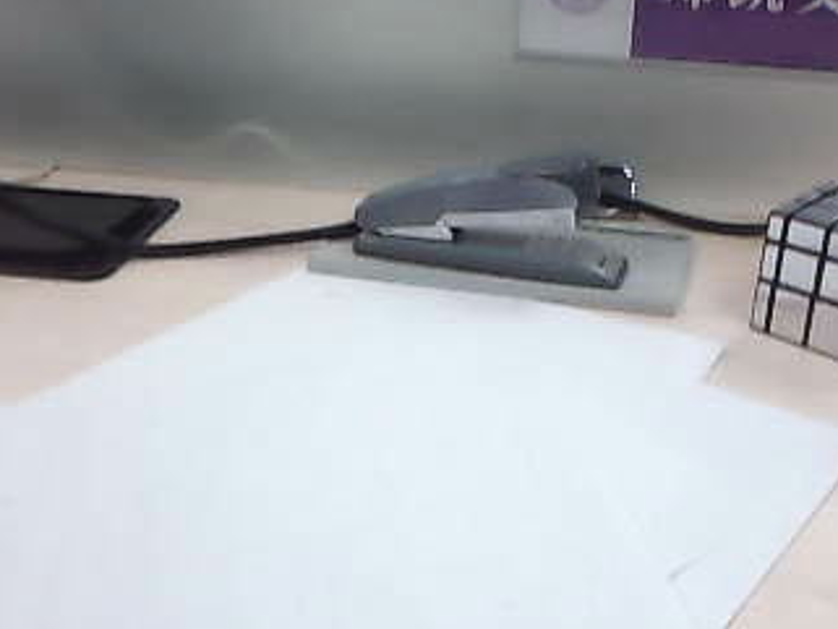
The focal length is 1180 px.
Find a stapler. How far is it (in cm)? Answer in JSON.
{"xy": [510, 220], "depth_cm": 57.1}
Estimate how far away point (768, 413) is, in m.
0.472
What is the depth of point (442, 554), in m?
0.383
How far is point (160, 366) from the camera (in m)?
0.492
